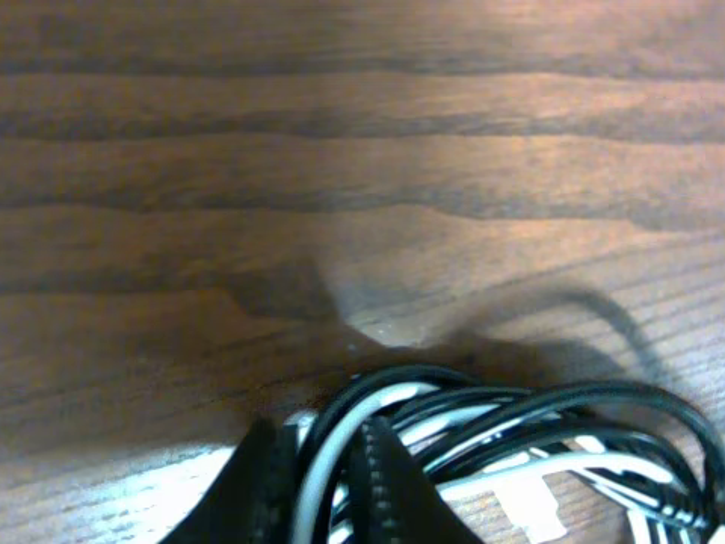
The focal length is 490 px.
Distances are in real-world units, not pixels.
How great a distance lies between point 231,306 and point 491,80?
6.7 centimetres

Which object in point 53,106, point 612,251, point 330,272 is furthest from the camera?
point 612,251

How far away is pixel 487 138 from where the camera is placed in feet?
0.333

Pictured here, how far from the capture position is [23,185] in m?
0.075

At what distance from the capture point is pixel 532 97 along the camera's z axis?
10.3cm

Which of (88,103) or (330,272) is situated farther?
(330,272)

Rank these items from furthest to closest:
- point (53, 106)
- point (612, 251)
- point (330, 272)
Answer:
point (612, 251), point (330, 272), point (53, 106)

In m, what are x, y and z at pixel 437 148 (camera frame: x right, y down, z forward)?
(0.014, -0.024, 0.098)

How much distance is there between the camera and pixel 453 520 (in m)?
0.062

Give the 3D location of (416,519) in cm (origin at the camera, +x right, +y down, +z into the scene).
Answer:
(0.7, 3.1, 6.2)

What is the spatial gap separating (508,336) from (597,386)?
21 millimetres

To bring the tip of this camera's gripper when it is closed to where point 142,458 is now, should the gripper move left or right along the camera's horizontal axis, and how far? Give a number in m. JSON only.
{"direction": "left", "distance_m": 0.034}

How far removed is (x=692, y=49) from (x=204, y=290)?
117mm

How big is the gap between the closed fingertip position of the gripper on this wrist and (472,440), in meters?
0.031

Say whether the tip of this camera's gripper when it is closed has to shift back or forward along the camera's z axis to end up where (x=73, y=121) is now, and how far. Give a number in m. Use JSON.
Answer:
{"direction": "back", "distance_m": 0.019}

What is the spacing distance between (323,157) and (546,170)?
0.049 meters

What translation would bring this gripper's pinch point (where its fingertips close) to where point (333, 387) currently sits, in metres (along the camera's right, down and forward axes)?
(0.003, -0.010, 0.008)

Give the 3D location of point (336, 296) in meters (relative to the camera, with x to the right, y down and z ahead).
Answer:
(-0.005, 0.005, 0.098)

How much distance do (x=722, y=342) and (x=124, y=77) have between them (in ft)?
0.515

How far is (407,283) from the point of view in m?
0.103

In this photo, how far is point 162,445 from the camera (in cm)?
9.3

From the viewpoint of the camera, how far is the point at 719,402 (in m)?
0.144

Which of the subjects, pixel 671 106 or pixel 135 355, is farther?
pixel 671 106

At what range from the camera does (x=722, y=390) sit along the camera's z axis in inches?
5.64

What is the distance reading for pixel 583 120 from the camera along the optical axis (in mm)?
108

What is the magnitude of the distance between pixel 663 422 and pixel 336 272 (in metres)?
0.102
